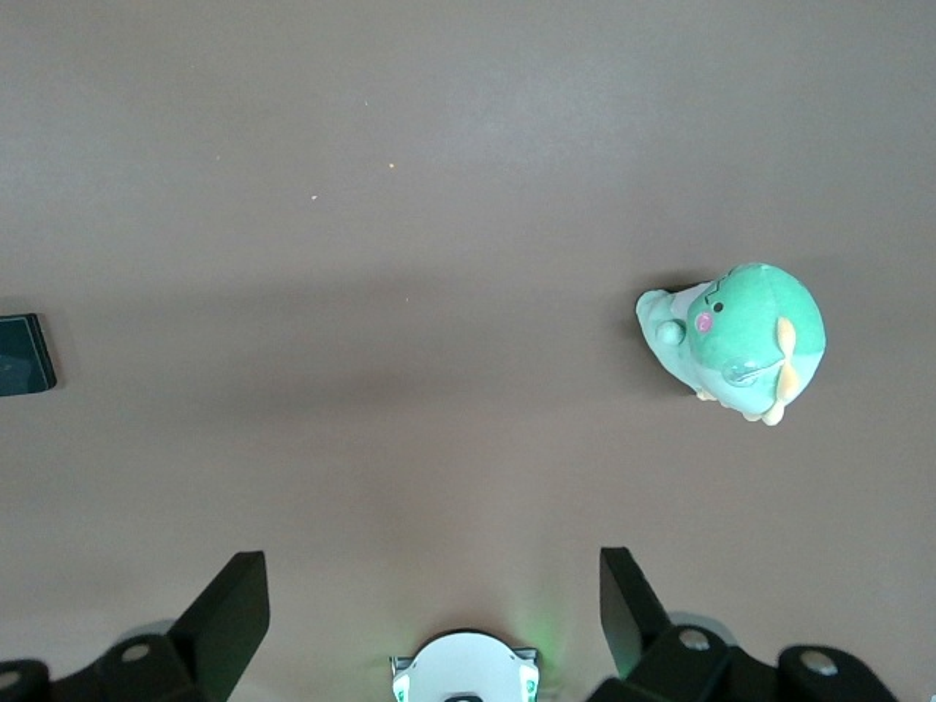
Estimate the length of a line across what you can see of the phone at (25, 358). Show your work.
Physical span ≈ 8.5 cm
Endpoints: (22, 315), (29, 394)
Apparent span = sqrt((29 - 22)^2 + (394 - 315)^2) = 79 px
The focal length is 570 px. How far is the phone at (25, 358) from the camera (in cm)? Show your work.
Depth = focal length * physical span / apparent span = 570 * 8.5 / 79 = 61.3 cm
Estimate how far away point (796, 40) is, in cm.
53.2
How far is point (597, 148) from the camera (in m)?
0.555
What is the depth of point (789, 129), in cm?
55.4
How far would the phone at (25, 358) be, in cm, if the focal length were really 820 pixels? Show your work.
Depth = focal length * physical span / apparent span = 820 * 8.5 / 79 = 88.2 cm
